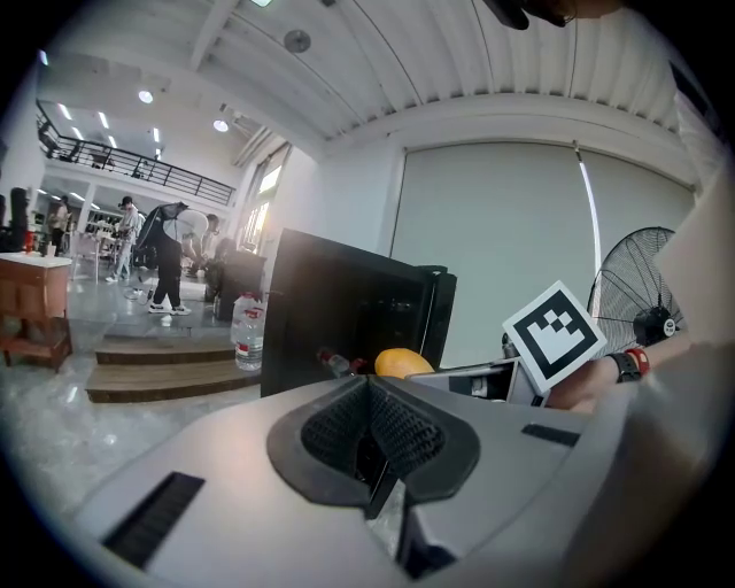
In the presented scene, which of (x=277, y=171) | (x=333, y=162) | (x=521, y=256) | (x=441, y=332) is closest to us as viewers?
(x=441, y=332)

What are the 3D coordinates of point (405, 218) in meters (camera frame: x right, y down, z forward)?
(0.410, -0.759, 1.708)

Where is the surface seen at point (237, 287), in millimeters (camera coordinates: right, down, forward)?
(-1683, -50, 1961)

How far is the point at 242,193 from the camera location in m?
4.70

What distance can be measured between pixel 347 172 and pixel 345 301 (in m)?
1.99

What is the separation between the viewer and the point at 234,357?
55.00 inches

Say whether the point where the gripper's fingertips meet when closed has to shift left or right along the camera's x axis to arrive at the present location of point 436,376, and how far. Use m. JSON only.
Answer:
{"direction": "right", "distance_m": 0.062}

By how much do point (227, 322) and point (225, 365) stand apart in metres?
0.88

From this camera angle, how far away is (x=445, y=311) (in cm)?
43.5

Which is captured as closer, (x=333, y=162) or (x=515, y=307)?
(x=515, y=307)

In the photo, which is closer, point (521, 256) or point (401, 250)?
point (521, 256)

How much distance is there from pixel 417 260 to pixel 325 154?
84.99 inches

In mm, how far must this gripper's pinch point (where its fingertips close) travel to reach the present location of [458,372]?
85

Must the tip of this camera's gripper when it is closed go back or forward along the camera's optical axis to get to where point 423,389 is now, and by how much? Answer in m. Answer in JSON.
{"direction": "back", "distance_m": 0.023}

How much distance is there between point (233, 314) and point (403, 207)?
2131 mm

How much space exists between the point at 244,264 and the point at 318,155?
6.265ft

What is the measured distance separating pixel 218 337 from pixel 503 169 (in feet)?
10.93

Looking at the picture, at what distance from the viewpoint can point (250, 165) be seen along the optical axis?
183.46 inches

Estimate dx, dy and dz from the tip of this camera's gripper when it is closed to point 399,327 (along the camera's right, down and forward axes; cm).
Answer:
(8.9, 5.5, 39.4)

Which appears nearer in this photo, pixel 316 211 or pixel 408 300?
pixel 408 300

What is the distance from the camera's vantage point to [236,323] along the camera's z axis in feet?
4.89

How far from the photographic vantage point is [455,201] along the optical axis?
144.3 cm

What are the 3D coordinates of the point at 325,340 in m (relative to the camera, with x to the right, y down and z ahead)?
(-0.161, 0.193, 0.661)

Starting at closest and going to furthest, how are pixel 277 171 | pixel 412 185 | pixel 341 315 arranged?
pixel 341 315, pixel 412 185, pixel 277 171

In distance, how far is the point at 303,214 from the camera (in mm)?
2318

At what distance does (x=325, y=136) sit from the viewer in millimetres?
2032

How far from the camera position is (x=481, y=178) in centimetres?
130.6
